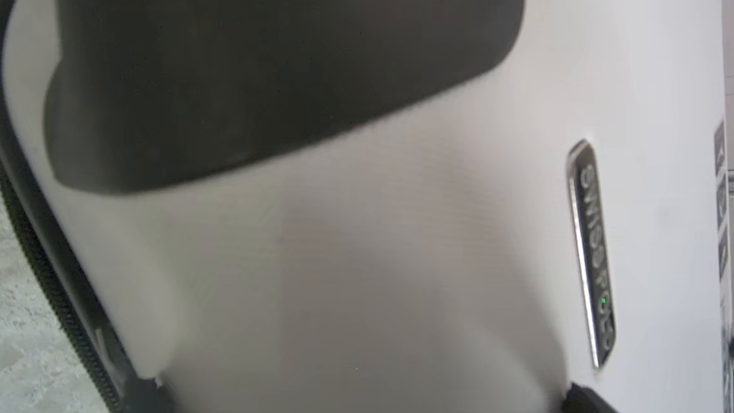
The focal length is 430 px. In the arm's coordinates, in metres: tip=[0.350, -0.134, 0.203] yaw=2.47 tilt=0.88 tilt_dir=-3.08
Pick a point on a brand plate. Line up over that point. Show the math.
Brand plate: at (594, 261)
Spot straight below the gripper: (121, 282)
Gap right in the picture ≈ 0.058 m
Gap up in the picture ≈ 0.027 m
Picture right, in the arm's axes = (cos(yaw), sin(yaw)) = (cos(2.47), sin(2.47)) = (-0.783, 0.622)
Picture up, in the arm's axes = (-sin(yaw), cos(yaw)) = (-0.622, -0.783)
Move = gap right · picture right + gap up · picture up = 0.058 · (-0.783, 0.622) + 0.027 · (-0.622, -0.783) = (-0.062, 0.015) m
Target = tip + move = (0.350, -0.134) + (-0.062, 0.015) = (0.288, -0.119) m
Distance to move = √((-0.062)² + 0.015²) = 0.064 m
Lined up before the move (within 0.02 m)? 0.064 ≥ 0.02, so no
